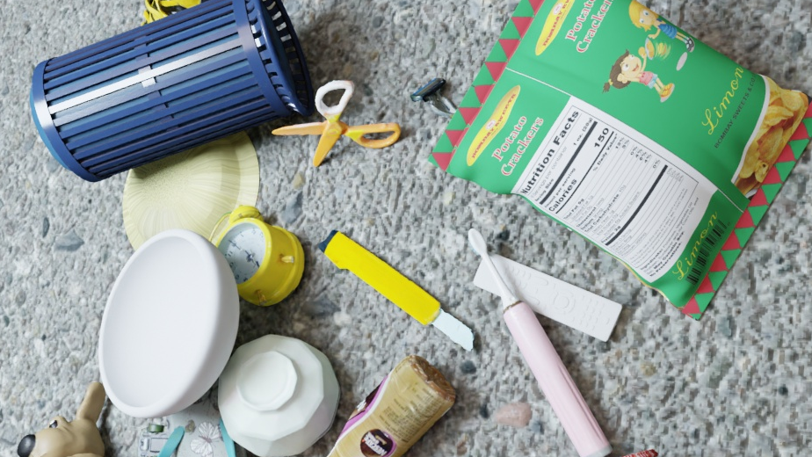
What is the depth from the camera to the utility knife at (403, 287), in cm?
75.5
